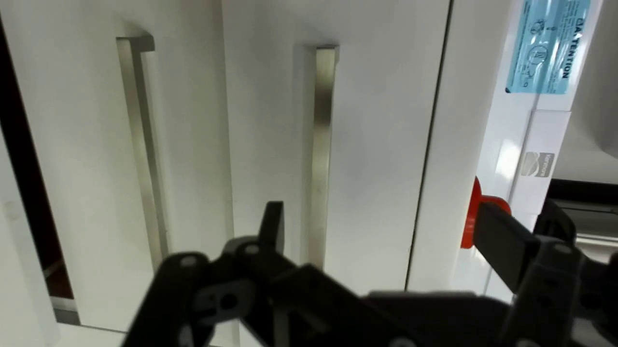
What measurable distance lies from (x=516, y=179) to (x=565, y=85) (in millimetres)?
114

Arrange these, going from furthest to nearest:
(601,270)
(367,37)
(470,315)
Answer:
(367,37) > (601,270) > (470,315)

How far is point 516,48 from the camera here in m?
0.374

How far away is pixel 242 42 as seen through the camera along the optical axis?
270 millimetres

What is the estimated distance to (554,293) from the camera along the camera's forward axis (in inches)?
3.45

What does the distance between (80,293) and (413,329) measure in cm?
48.2

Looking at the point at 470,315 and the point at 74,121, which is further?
the point at 74,121

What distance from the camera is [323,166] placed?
26.2 cm

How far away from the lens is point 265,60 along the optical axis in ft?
0.887

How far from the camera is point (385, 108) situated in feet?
0.872

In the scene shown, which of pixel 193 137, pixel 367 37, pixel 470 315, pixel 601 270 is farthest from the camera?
pixel 193 137

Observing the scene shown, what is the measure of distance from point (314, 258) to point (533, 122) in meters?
0.295

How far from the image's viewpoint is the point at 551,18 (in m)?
0.359

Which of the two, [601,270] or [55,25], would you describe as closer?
[601,270]

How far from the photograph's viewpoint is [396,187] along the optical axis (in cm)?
28.6

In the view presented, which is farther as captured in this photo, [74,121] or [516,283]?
[74,121]

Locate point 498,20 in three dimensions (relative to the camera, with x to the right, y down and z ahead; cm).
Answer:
(12.2, -10.1, 23.3)

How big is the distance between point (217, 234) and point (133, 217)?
93 millimetres

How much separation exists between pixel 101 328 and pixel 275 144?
363mm

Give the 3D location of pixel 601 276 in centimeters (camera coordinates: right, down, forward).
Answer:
(9.0, 3.2, 11.1)

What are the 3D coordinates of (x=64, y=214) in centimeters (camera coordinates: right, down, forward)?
(-27.6, 4.5, 39.6)

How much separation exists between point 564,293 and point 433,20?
0.206 meters

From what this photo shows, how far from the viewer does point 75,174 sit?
374mm
